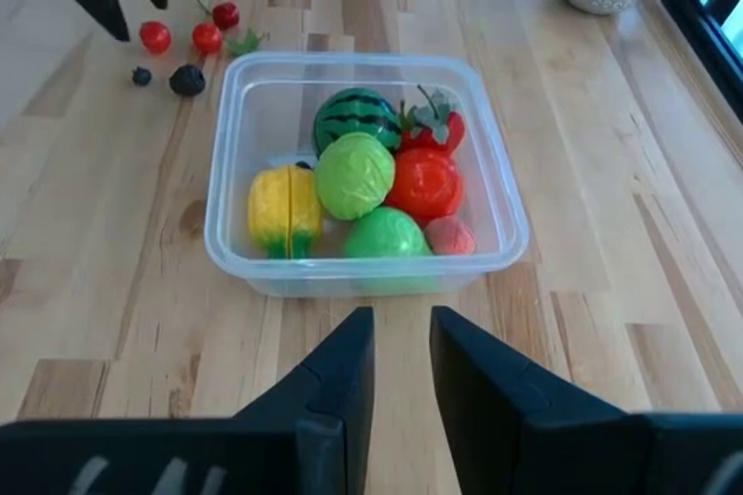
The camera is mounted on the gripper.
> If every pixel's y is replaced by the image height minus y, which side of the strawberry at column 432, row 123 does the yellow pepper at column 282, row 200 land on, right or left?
left
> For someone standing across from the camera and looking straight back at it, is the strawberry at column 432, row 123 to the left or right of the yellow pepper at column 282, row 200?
left
